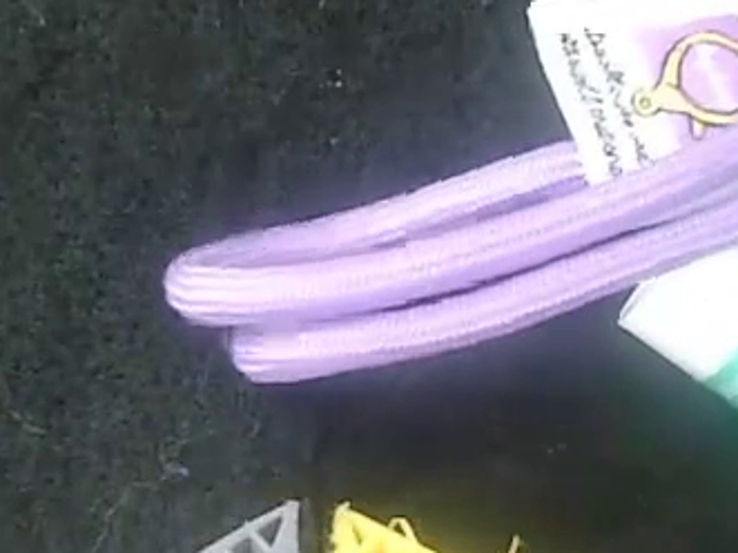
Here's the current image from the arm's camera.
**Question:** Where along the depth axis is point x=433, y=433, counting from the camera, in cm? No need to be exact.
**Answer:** 14

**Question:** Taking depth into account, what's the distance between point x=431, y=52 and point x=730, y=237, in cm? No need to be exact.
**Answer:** 5

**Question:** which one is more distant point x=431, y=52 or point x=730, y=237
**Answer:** point x=431, y=52

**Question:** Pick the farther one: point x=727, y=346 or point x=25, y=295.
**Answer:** point x=25, y=295

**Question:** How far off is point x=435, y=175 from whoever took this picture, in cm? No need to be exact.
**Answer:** 14

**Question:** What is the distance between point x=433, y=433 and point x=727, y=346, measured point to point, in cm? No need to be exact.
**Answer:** 4

